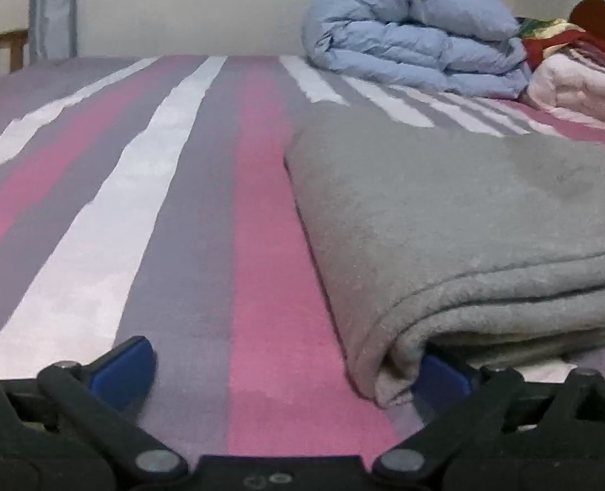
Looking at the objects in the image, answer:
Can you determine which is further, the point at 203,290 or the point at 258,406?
the point at 203,290

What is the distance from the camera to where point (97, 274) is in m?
0.185

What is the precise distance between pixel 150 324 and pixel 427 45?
889mm

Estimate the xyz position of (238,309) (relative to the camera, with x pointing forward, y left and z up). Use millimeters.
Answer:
(173, 27, -27)

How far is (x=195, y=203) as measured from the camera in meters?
0.260

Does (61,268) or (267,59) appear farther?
(267,59)

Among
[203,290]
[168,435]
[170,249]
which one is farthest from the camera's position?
[170,249]

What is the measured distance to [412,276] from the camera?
13.5 centimetres

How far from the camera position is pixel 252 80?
26.63 inches

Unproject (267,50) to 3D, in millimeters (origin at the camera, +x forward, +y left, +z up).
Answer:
(1592, 138, 812)

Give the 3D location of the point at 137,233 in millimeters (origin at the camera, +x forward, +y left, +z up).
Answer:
(222, 93, 7)

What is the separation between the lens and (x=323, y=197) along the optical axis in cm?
21.7

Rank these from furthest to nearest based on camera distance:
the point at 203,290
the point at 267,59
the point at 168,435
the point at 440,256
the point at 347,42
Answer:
the point at 267,59
the point at 347,42
the point at 203,290
the point at 440,256
the point at 168,435

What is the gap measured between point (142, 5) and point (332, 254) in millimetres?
1694

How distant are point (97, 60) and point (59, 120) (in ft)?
2.432

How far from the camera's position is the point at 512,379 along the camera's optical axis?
8.8 centimetres

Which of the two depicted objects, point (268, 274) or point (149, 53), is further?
point (149, 53)

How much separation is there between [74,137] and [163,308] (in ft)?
1.032

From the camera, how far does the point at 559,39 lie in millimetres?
804

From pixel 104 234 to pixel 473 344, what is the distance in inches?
7.78

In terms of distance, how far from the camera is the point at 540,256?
141 millimetres

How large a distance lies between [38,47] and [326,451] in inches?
69.82

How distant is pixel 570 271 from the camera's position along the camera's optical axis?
0.137 metres
